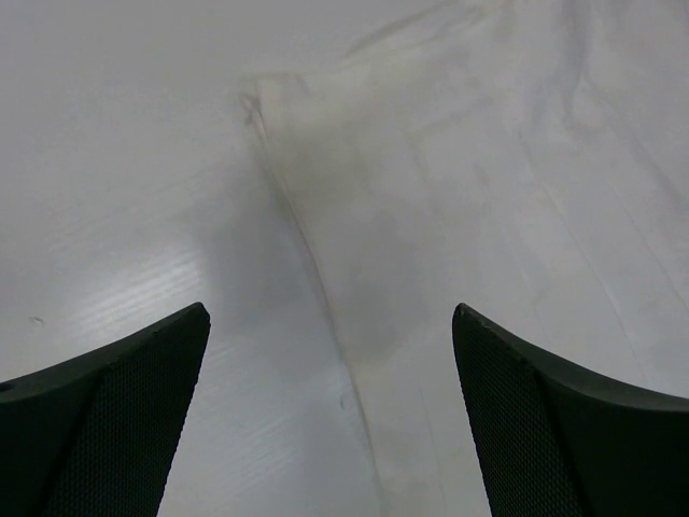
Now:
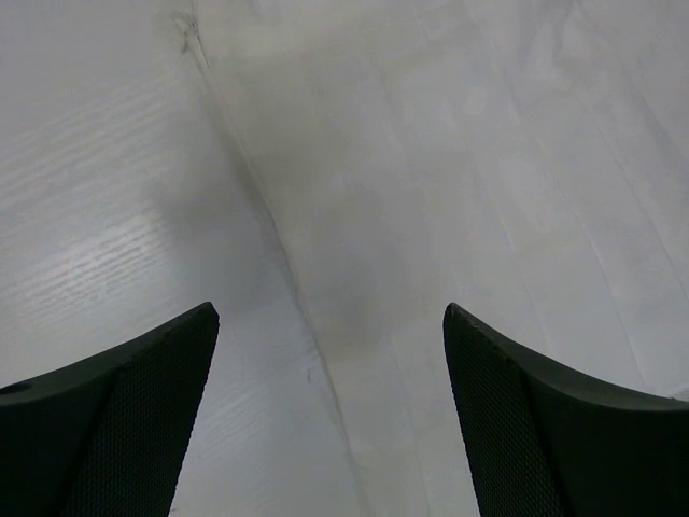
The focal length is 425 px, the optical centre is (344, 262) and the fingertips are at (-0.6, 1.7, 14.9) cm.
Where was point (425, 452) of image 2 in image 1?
[449, 481]
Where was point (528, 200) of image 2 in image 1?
[542, 247]
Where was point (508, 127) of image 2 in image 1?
[524, 182]
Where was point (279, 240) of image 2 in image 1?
[314, 264]
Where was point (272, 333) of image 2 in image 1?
[307, 355]
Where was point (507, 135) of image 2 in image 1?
[523, 189]
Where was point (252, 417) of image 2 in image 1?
[288, 437]
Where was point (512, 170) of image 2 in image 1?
[528, 220]
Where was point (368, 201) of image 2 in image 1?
[395, 243]
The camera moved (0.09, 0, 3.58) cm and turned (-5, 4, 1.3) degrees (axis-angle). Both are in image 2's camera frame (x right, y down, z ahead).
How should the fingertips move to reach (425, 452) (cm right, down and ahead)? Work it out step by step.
Same point in image 1: (449, 481)
Lens distortion: small
With the camera's turn undone = (449, 481) rotated by (5, -4, -1.3) degrees = (419, 431)
Shift in y = 431 − 452 = -21 px
Pixels from centre = 431 − 262 = 169 px
Depth = (focal length × move down − pixels from centre × move ahead) / shift = (425 × 0 − 169 × 3.58) / (-21) = (0 − 605.02) / (-21) = -605.02 / (-21) = 28.8 cm
Right of the camera ≈ 5.6 cm
Down from the camera ≈ 13.0 cm
From the fingertips = (right, down, depth) − fingertips = (5.6, 13.0, 28.8) − (-0.6, 1.7, 14.9) = (6.2, 11.3, 13.9) cm
Between the fingers? no
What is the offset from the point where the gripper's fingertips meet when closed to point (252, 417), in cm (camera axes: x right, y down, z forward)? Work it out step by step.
Same point in image 1: (288, 437)
Lens distortion: small
With the camera's turn undone = (288, 437) rotated by (5, -4, -1.3) degrees = (263, 398)
Shift in y = 398 − 417 = -19 px
Pixels from centre = 398 − 262 = 136 px
Depth = (focal length × move down − pixels from centre × move ahead) / shift = (425 × 0 − 136 × 3.58) / (-19) = (0 − 486.88) / (-19) = -486.88 / (-19) = 25.6 cm
Right of the camera = (x − centre x) × depth / focal length = (252 − 344) × 25.6 / 425 = -5.5 cm
Down from the camera = (y − centre y) × depth / focal length = (417 − 262) × 25.6 / 425 = 9.3 cm
From the fingertips = (right, down, depth) − fingertips = (-5.5, 9.3, 25.6) − (-0.6, 1.7, 14.9) = (-4.9, 7.6, 10.7) cm
Between the fingers? no
